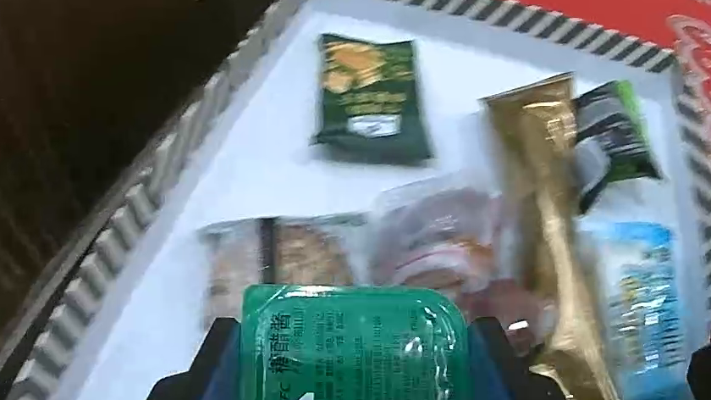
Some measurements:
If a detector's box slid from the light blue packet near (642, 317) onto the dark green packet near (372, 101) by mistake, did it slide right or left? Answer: Left.
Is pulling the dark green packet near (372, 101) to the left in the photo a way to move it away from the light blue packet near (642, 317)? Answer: Yes.
